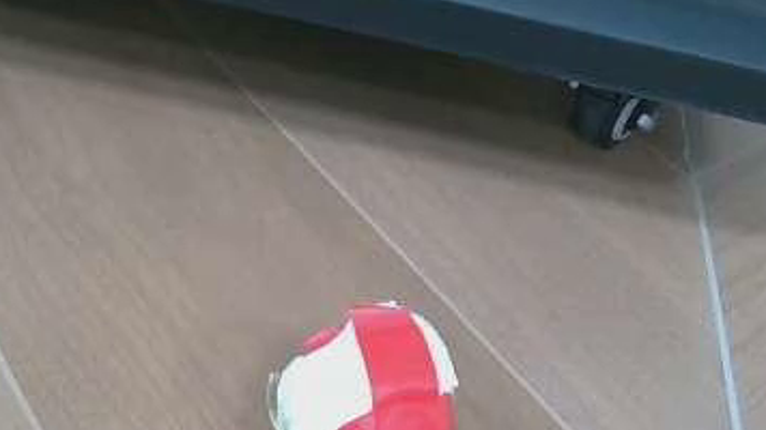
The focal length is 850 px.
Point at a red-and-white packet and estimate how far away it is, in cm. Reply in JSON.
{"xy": [366, 390], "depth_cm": 20.8}
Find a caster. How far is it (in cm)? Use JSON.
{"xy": [612, 112], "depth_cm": 34.8}
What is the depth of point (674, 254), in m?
0.334
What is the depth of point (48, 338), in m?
0.275
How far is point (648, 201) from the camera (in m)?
0.353
